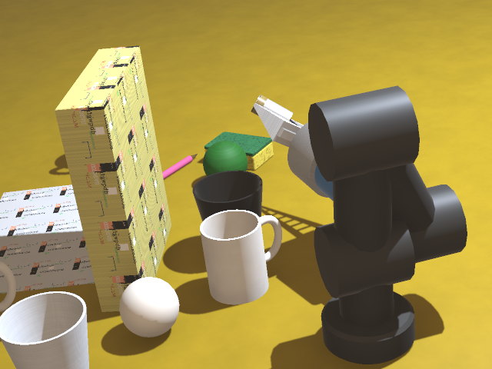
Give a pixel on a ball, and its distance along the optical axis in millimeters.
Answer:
(224,157), 1245 millimeters

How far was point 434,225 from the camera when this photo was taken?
2.863 ft

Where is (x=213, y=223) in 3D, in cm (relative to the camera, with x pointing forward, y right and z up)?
(102.4, -3.9, -4.6)

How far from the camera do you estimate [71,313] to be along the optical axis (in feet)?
2.99

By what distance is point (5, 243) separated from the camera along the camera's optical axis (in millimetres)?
1206

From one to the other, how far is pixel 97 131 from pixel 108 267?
0.564ft

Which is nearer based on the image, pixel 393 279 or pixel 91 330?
pixel 393 279

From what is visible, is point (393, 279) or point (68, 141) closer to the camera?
point (393, 279)

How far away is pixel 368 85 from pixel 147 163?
0.64 metres

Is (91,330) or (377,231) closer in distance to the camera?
(377,231)

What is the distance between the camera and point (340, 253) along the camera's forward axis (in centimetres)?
83.3

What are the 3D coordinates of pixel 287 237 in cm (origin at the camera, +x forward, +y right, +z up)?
(112.8, 5.4, -7.0)

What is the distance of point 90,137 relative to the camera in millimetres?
919

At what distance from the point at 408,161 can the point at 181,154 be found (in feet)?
2.19

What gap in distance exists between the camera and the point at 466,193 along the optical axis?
1.18m

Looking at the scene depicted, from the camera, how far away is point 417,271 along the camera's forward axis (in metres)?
1.02

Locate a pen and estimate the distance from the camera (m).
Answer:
(177, 166), 1.348 m

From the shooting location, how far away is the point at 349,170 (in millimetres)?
768

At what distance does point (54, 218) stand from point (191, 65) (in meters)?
0.65
